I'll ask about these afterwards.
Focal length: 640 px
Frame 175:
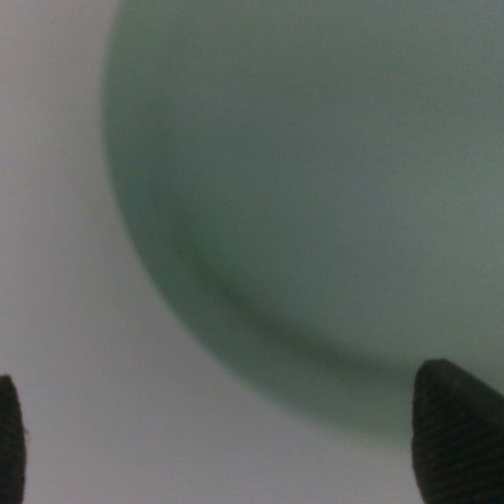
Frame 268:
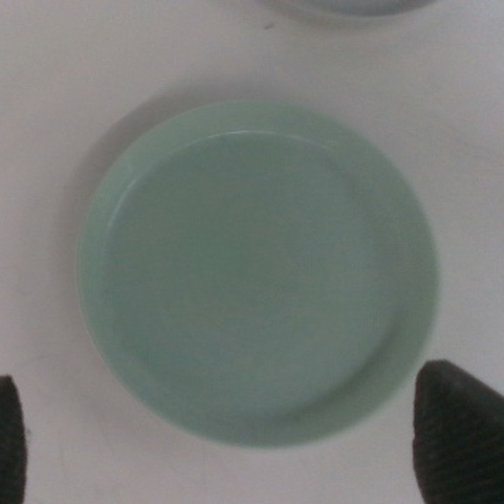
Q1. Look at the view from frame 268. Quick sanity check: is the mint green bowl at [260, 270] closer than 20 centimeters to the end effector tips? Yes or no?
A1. no

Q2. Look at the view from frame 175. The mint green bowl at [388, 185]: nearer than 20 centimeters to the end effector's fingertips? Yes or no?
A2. yes

